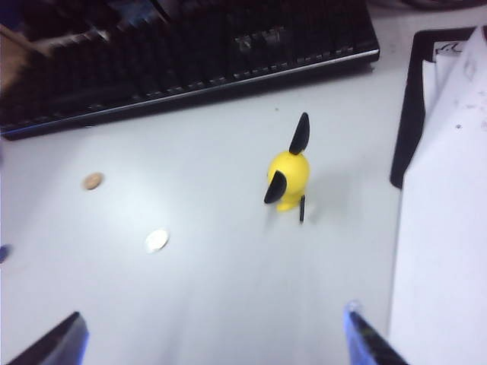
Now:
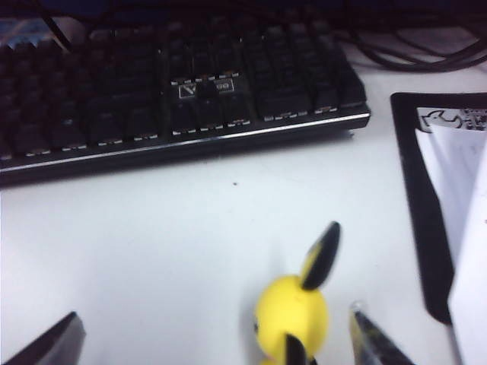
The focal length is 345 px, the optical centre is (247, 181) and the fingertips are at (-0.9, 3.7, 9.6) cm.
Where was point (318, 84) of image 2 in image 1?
[339, 29]
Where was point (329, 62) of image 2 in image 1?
[350, 11]
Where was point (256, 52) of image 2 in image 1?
[297, 9]
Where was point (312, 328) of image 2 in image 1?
[295, 172]
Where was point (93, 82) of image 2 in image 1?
[184, 43]
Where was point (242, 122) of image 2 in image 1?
[281, 64]
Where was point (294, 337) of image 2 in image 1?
[280, 172]
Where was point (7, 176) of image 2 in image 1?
[136, 109]
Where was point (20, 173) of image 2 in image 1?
[143, 107]
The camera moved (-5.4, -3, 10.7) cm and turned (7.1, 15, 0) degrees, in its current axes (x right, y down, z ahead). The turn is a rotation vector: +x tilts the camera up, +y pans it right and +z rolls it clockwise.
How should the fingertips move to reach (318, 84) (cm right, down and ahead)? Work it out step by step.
In image 1: (339, 29)
Lens distortion: small
Corrected for the turn = (339, 29) rotated by (-7.1, -15, 0) degrees = (245, 82)
Shift in x = 245 - 318 = -73 px
Pixels from centre = 245 - 247 = -2 px
Depth = (focal length · move right - pixels from centre · move ahead) / shift = (345 · (-5.4) - (-2) · 10.7) / (-73) = (-1863 - (-21.4)) / (-73) = -1841.6 / (-73) = 25.2 cm
Right of the camera = (x - centre x) · depth / focal length = (318 - 247) · 25.2 / 345 = 5.2 cm
Down from the camera = (y - centre y) · depth / focal length = (84 - 181) · 25.2 / 345 = -7.1 cm
Offset = (right, down, depth) - fingertips = (5.2, -7.1, 25.2) - (-0.9, 3.7, 9.6) = (6.1, -10.8, 15.6) cm
Between the fingers? no
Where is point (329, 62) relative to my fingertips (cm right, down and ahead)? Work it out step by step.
In image 1: (350, 11)
Lens distortion: small
Corrected for the turn = (350, 11) rotated by (-7.1, -15, 0) degrees = (254, 67)
Shift in x = 254 - 329 = -75 px
Pixels from centre = 254 - 247 = 7 px
Depth = (focal length · move right - pixels from centre · move ahead) / shift = (345 · (-5.4) - 7 · 10.7) / (-75) = (-1863 - 74.9) / (-75) = -1937.9 / (-75) = 25.8 cm
Right of the camera = (x - centre x) · depth / focal length = (329 - 247) · 25.8 / 345 = 6.1 cm
Down from the camera = (y - centre y) · depth / focal length = (62 - 181) · 25.8 / 345 = -8.9 cm
Offset = (right, down, depth) - fingertips = (6.1, -8.9, 25.8) - (-0.9, 3.7, 9.6) = (7.0, -12.6, 16.2) cm
Between the fingers? no
